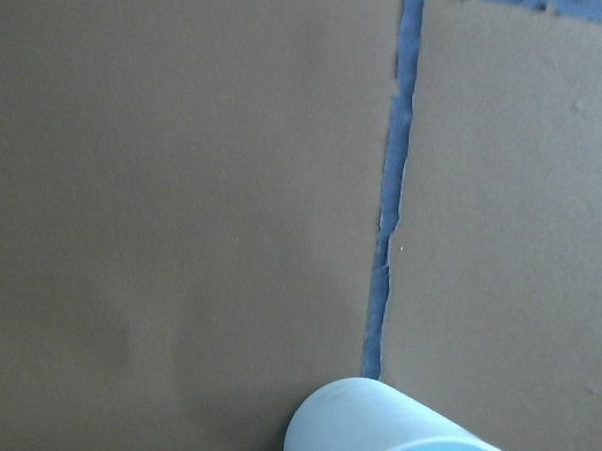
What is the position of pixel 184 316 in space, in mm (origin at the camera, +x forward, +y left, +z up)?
(238, 52, -40)

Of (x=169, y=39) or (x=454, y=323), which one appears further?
(x=454, y=323)

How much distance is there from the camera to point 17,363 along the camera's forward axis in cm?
22.5

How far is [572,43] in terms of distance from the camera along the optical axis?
275 millimetres

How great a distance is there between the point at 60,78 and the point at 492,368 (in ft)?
0.795

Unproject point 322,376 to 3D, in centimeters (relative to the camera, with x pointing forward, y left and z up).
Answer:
(25.2, -1.0, -7.1)

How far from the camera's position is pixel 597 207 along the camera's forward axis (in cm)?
28.1

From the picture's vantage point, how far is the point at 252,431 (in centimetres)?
24.6

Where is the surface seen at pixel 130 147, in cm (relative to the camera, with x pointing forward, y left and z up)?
(23.2, 7.3, 3.3)

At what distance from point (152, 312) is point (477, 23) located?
0.205m

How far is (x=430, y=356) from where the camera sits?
264mm

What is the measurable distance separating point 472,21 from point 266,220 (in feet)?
0.458

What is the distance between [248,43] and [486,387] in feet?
0.667

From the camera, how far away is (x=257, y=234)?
24.4 centimetres

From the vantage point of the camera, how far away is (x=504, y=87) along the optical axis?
0.268 m

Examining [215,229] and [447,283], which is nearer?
[215,229]

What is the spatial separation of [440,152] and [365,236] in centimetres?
5.6

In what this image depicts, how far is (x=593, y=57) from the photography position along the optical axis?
0.912 ft

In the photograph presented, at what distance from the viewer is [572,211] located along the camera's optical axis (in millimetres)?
278

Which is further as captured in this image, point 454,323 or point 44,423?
point 454,323
